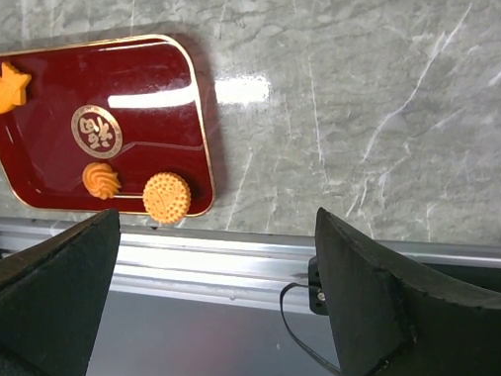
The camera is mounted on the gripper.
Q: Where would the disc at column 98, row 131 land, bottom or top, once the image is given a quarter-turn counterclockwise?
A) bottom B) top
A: A) bottom
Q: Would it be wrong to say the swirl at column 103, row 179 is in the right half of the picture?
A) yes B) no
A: A) yes
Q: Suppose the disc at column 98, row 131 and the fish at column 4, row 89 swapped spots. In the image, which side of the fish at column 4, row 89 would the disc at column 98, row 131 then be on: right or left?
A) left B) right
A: A) left
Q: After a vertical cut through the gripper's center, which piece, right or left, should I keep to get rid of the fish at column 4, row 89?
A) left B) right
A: B) right
